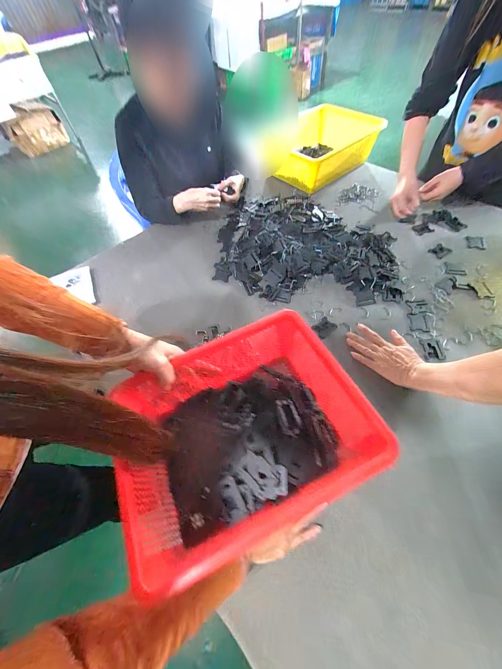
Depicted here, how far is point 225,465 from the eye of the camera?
1.107 feet

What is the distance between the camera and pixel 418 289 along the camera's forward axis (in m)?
0.651

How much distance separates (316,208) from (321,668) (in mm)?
1000

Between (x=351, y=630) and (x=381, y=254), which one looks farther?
(x=381, y=254)

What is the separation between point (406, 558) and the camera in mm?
376

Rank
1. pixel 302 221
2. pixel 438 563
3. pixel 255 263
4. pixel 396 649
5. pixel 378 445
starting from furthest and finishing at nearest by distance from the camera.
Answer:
pixel 302 221 → pixel 255 263 → pixel 438 563 → pixel 396 649 → pixel 378 445

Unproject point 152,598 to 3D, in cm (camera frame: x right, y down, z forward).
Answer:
(-8.8, 23.5, 22.2)

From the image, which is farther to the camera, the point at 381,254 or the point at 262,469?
the point at 381,254

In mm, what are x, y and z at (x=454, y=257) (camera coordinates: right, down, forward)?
(586, -220, 713)

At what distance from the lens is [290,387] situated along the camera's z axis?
40.7cm

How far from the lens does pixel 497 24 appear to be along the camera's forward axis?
0.594 m

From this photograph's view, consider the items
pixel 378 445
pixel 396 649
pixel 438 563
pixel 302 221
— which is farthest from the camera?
pixel 302 221

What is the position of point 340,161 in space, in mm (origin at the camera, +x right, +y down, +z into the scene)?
(327, -633, 909)

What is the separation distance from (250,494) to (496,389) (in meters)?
0.350

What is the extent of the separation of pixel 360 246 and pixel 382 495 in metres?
0.625

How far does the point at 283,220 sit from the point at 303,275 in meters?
0.251

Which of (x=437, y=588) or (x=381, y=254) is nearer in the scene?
(x=437, y=588)

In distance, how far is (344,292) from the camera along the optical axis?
2.177 feet

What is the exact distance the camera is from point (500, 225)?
0.795 m

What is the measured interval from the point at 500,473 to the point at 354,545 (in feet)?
0.884

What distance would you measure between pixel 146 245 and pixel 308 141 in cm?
110.8

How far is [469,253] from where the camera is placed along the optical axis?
716 mm

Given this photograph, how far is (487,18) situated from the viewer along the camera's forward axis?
0.586 meters
